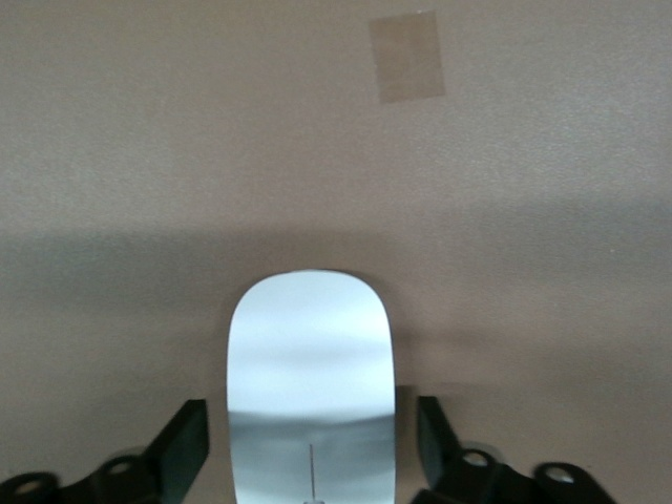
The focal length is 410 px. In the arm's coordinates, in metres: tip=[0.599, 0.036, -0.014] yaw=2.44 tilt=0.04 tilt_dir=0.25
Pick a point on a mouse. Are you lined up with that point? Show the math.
Mouse: at (311, 358)
Where the gripper would land: (313, 410)
Offset right in the picture ≈ 0.002 m
Offset up in the picture ≈ 0.029 m
Picture right, in the arm's axes = (cos(yaw), sin(yaw)) = (cos(2.44), sin(2.44)) = (-0.764, 0.645)
Picture up, in the arm's axes = (-sin(yaw), cos(yaw)) = (-0.645, -0.764)
Move = offset right × picture right + offset up × picture up = 0.002 × (-0.764, 0.645) + 0.029 × (-0.645, -0.764) = (-0.020, -0.021) m
New position = tip + move = (0.599, 0.036) + (-0.020, -0.021) = (0.579, 0.015) m
Length of the move = √((-0.020)² + (-0.021)²) = 0.029 m
Lined up (within 0.02 m)? 0.029 ≥ 0.02, so no
